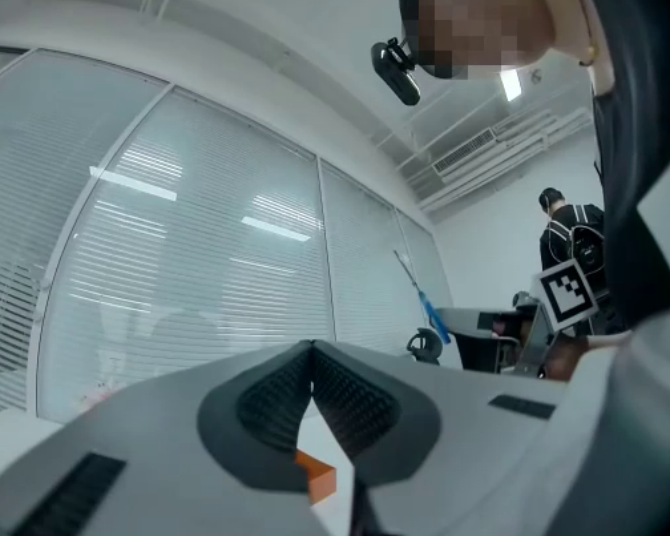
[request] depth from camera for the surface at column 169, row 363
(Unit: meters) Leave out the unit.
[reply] 0.46
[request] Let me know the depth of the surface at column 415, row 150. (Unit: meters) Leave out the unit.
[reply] 2.42
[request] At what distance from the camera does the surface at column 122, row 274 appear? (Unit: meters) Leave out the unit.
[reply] 0.41
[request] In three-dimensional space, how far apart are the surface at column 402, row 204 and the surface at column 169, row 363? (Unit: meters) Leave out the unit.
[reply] 2.42
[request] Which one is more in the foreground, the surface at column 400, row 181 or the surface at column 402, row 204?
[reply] surface at column 402, row 204
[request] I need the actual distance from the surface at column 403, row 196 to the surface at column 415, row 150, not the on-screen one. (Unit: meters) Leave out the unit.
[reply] 0.73
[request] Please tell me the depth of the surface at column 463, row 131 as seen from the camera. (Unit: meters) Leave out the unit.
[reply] 2.20
